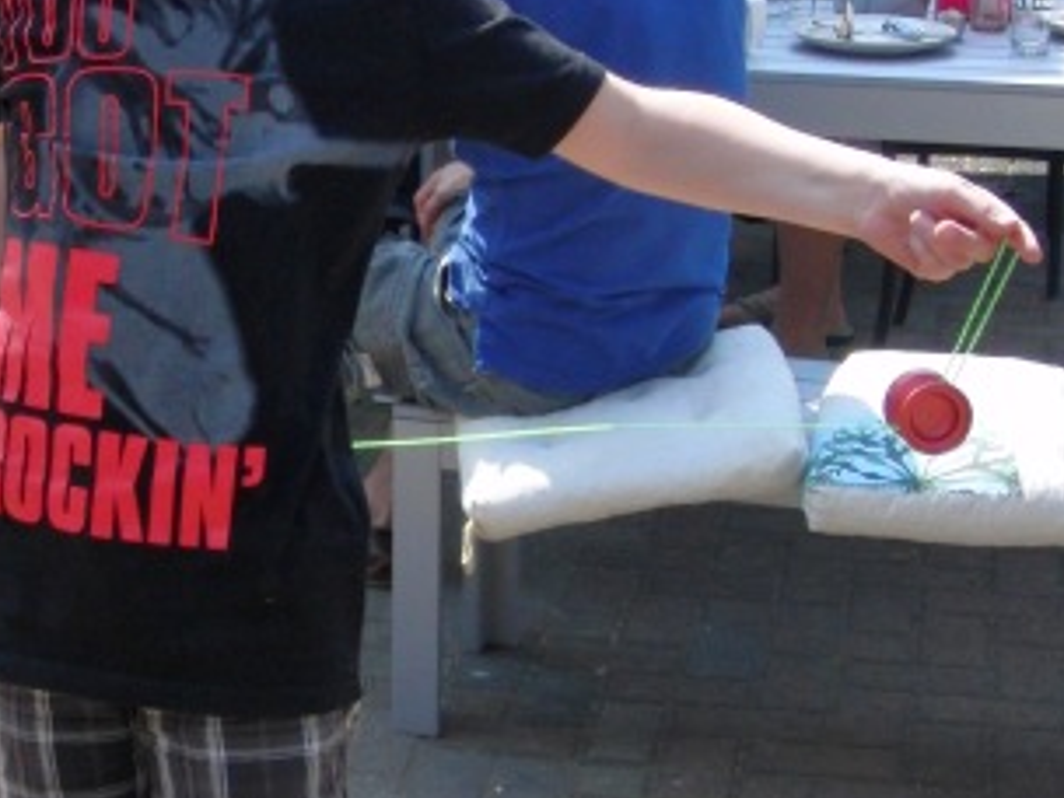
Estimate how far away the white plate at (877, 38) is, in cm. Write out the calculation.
Edge pixels: (795, 38), (959, 38)
True size ≈ 27.6 cm
Apparent size = 959 − 795 = 164 px
Focal length ≈ 2750 px
Depth = focal length × true size ÷ apparent size = 2750 × 27.6 ÷ 164 = 462.8 cm
